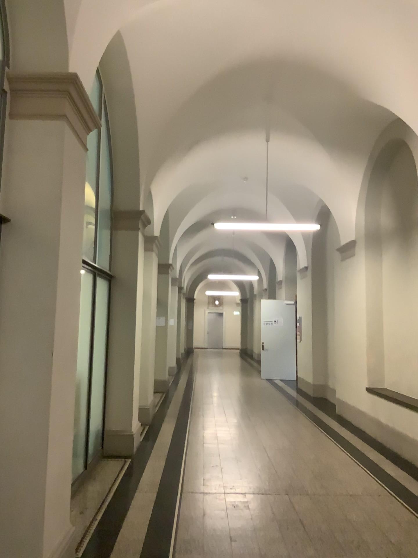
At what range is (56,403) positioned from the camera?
2643 millimetres

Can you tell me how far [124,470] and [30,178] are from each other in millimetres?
3313

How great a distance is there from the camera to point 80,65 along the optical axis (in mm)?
2900

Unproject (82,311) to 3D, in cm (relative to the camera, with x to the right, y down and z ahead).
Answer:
(-129, 40, 477)

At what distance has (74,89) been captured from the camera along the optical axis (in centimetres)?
286

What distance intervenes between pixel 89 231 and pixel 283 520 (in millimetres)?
3157

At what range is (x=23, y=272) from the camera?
2.68 m

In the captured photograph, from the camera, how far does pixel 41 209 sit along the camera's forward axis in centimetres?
271

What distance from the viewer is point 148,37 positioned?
15.1 ft

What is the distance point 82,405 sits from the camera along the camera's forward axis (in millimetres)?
4645

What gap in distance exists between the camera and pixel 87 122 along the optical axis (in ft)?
10.1

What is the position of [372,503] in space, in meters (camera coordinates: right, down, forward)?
(1.47, 2.06, 4.17)

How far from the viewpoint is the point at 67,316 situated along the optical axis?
9.01 ft

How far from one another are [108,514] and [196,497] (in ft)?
2.64

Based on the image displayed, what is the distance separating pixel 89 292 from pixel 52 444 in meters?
2.41

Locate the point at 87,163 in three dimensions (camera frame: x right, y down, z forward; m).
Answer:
(-0.86, -0.78, 3.31)

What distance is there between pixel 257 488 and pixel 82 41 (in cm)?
402
